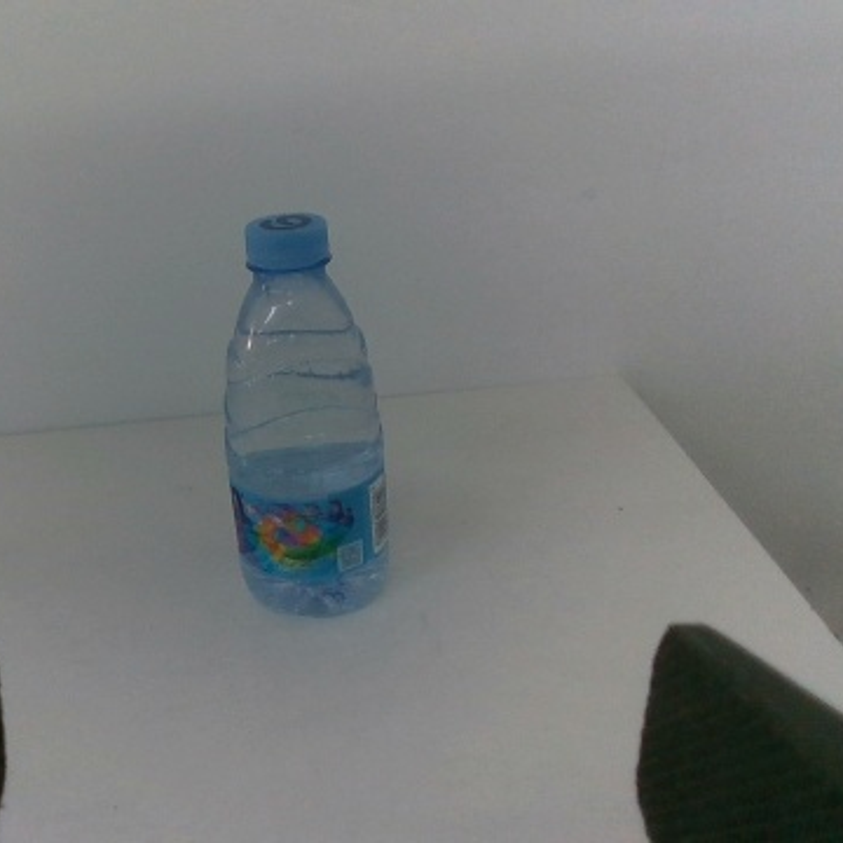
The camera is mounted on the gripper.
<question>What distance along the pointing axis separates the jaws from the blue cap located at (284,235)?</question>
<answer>11.5 inches forward.</answer>
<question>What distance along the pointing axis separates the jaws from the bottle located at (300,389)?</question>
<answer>11.2 inches forward.</answer>
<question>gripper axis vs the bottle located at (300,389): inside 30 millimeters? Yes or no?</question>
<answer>no</answer>
